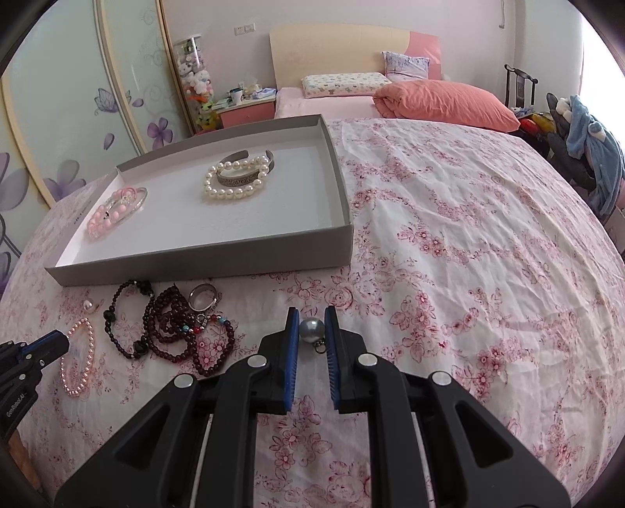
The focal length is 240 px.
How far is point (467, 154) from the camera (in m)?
0.245
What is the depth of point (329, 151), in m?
0.215
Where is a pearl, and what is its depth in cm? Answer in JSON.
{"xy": [311, 328], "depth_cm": 12.0}
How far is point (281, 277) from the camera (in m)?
0.152
